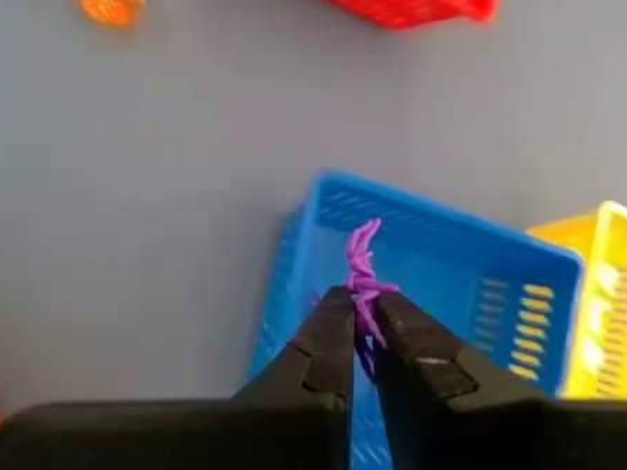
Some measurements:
Of the surface at column 549, row 265 and the surface at column 331, row 191, the more distant from the viewpoint is the surface at column 549, row 265.
The blue basket at column 460, row 291 and the surface at column 135, row 344 differ in depth, and the closer of them is the surface at column 135, row 344.
Looking through the camera, the surface at column 467, row 136 is about 26.5 centimeters away.
The scene depth at the surface at column 162, row 466 is 3.6 centimeters.
Straight-line distance, the blue basket at column 460, row 291 to the surface at column 162, row 466: 24.5 centimeters.
Going straight from the surface at column 467, row 136 to the surface at column 331, row 191 covers 12.9 centimeters.
